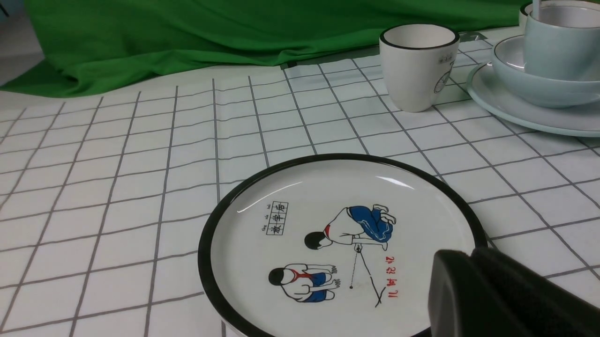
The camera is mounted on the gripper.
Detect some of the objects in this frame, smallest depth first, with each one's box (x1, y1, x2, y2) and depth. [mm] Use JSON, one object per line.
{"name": "white plate", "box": [198, 154, 487, 337], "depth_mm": 301}
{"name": "light blue cup", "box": [524, 4, 600, 81], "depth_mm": 386}
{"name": "white cup", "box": [379, 24, 459, 112], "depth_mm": 406}
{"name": "light blue bowl", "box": [492, 36, 600, 108], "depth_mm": 452}
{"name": "white plate", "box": [467, 63, 600, 137], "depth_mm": 463}
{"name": "green cloth", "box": [0, 0, 526, 97], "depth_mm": 576}

